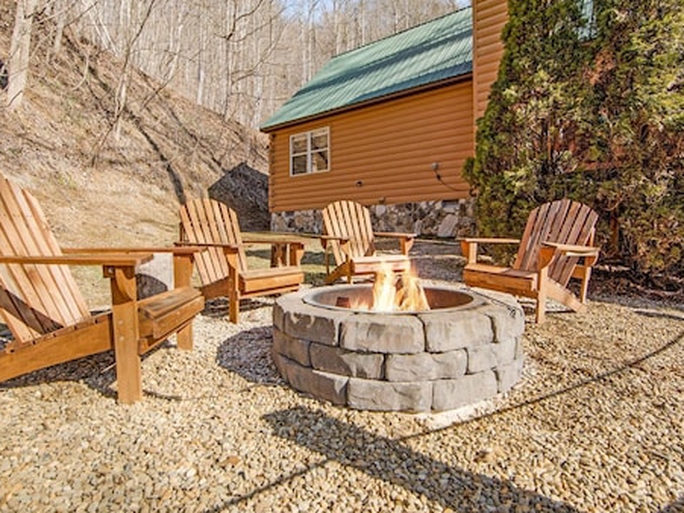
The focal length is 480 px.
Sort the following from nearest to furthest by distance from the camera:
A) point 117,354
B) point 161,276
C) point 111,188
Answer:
point 117,354 → point 161,276 → point 111,188

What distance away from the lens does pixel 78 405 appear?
2.24 meters

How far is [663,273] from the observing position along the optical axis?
16.4 ft

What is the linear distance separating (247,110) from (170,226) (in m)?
13.6

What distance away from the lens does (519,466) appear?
1792mm

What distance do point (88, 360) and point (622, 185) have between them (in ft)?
16.1

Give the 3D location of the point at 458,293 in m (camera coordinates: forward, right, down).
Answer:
(3.09, 0.75, 0.24)

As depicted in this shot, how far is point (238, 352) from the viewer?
3.05 m

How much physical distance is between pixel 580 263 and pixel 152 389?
400cm

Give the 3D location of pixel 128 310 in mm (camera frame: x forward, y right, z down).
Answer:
(2187, -966, 240)

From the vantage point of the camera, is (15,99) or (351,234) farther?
(15,99)

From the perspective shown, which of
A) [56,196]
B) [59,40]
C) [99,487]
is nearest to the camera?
[99,487]

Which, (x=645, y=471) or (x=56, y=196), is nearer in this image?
(x=645, y=471)

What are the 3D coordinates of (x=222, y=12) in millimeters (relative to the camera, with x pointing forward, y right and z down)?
(17839, -4523, -9207)

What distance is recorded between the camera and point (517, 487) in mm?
1662

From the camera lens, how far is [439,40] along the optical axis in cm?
1011

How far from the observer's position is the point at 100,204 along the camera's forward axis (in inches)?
339

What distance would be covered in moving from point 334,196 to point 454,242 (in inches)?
131

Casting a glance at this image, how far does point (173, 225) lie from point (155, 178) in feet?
7.86

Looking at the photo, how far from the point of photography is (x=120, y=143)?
10.8m

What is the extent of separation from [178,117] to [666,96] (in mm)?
12571

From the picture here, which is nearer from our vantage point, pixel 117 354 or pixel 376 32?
pixel 117 354

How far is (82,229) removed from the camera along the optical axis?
7021 mm
